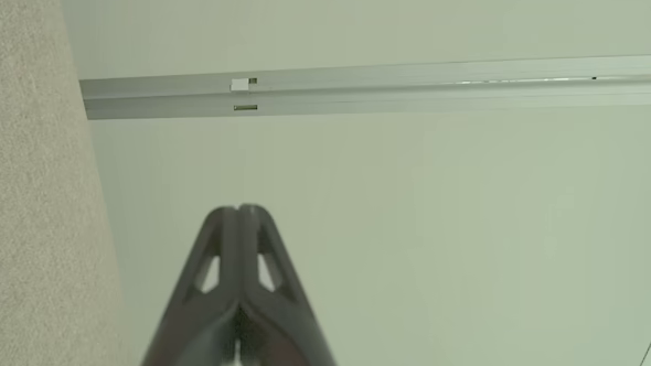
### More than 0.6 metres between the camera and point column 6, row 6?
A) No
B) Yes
A

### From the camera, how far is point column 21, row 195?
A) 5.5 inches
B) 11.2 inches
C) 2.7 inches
B

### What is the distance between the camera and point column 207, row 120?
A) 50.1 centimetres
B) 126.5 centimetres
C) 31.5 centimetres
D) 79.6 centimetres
D

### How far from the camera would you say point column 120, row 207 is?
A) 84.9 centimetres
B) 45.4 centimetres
A

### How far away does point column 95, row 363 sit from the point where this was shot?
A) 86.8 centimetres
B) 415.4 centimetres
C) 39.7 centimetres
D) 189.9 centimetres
C

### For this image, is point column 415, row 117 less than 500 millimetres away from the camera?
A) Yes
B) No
B

